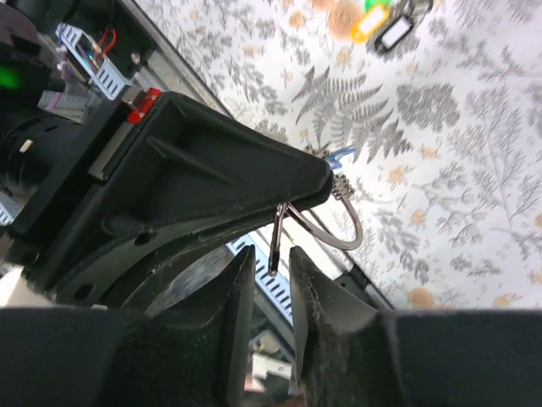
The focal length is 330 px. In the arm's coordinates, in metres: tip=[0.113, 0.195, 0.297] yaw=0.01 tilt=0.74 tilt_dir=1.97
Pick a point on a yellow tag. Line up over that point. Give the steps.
Yellow tag: pixel (371, 21)
Spot straight below the gripper: (272, 248)
Gap right in the image ≈ 0.017 m
Gap up in the image ≈ 0.182 m
Image right, in the arm's axes = (cos(yaw), sin(yaw)) = (cos(0.01), sin(0.01)) = (1.000, 0.010)
Image up, in the arm's axes = (-sin(yaw), cos(yaw)) = (-0.010, 1.000)
Move = gap right × image right + gap up × image up = 0.017 × (1.000, 0.010) + 0.182 × (-0.010, 1.000) = (0.015, 0.182) m
Goal = tip + move = (0.113, 0.195) + (0.015, 0.182) = (0.128, 0.377) m
Length of the move = √(0.015² + 0.182²) = 0.183 m
Lined up before moving (within 0.02 m)? 0.183 ≥ 0.02, so no
